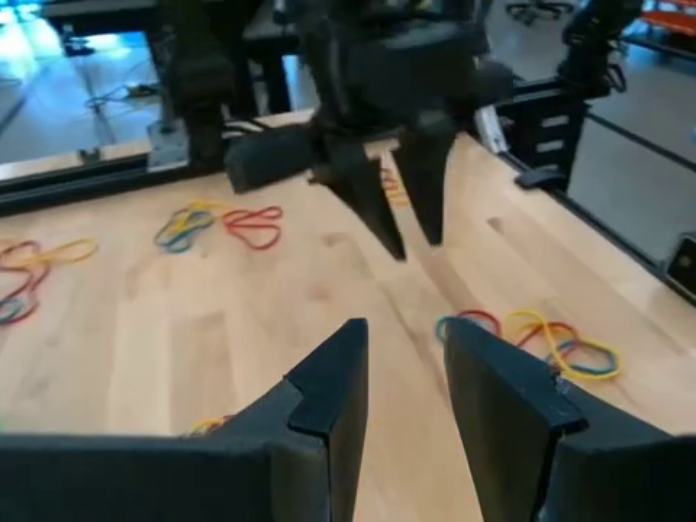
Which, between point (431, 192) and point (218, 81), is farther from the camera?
point (218, 81)

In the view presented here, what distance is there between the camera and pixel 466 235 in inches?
18.93

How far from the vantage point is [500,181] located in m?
0.562

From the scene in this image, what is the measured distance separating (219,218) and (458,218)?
10.77 inches

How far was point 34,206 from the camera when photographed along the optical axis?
23.81 inches

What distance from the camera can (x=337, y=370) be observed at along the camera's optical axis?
0.252 ft

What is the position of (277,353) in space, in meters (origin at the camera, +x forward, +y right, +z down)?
(0.379, -0.056, 0.074)

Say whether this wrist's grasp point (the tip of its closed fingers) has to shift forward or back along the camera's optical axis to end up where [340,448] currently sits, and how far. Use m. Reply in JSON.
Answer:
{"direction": "back", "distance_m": 0.045}

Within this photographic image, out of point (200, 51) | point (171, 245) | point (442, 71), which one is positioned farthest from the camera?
point (200, 51)

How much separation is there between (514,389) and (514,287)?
36.4 cm

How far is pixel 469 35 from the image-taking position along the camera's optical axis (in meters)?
0.222

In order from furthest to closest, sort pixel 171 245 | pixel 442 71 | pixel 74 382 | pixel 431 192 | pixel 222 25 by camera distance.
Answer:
1. pixel 222 25
2. pixel 171 245
3. pixel 74 382
4. pixel 431 192
5. pixel 442 71

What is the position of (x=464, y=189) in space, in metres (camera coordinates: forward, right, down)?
(0.557, 0.140, -0.085)

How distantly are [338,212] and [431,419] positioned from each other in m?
0.285

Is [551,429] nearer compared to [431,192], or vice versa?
[551,429]

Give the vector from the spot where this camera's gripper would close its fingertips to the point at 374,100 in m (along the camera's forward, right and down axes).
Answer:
(0.141, 0.000, -0.105)

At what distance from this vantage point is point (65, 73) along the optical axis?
4.255 meters

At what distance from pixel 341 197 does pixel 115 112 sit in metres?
3.566

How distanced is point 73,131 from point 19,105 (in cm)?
94.4

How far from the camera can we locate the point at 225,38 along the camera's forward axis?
3.363 ft

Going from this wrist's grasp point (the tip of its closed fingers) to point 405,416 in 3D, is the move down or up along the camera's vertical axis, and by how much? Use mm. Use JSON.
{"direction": "down", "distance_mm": 87}

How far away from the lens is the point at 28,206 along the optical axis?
603 millimetres

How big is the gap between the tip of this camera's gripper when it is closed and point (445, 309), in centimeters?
29.8

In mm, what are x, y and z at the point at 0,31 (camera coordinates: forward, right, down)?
(4940, -3556, -2356)

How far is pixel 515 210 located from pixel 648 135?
2415 millimetres

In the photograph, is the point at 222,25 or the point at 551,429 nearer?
the point at 551,429

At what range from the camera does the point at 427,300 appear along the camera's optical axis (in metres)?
0.411
